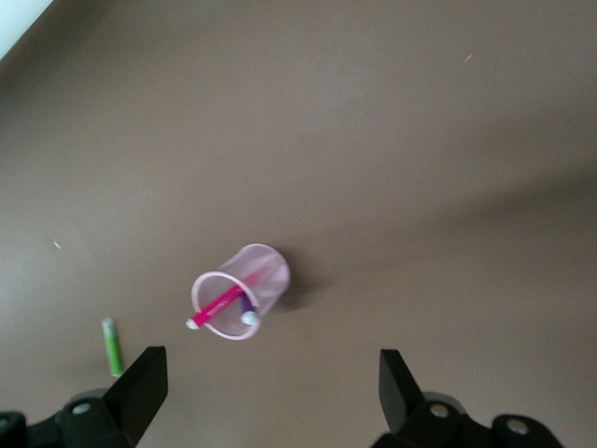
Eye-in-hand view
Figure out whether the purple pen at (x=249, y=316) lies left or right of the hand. Left.
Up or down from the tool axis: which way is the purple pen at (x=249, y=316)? Down.
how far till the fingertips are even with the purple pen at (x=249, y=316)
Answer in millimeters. 231 mm.
